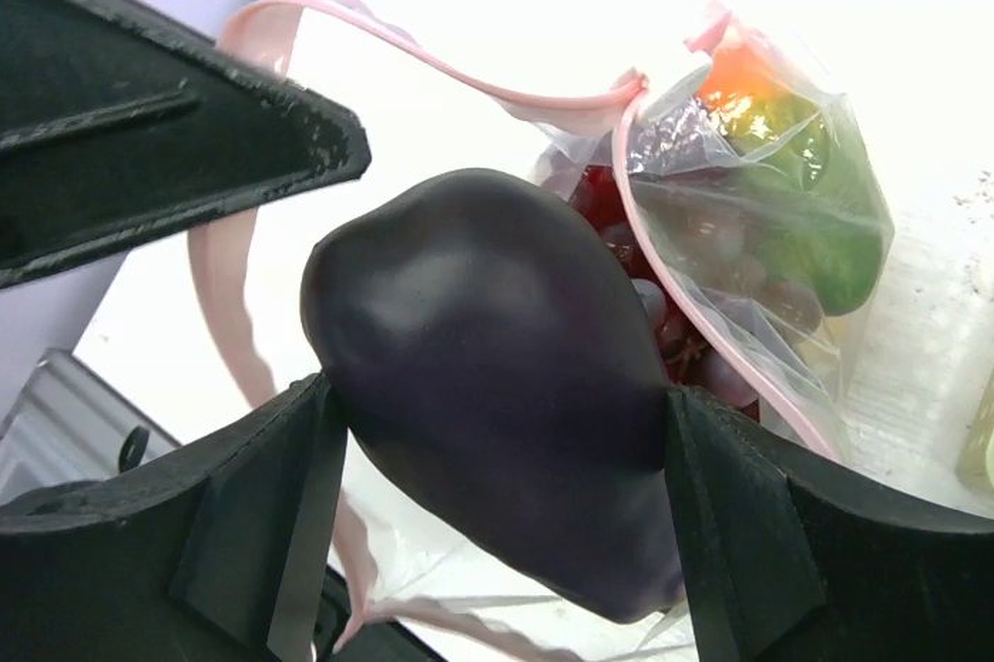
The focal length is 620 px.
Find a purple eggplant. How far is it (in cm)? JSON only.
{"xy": [479, 331], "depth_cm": 11.8}
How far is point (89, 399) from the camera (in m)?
0.511
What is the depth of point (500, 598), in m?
0.341
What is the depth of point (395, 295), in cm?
11.9
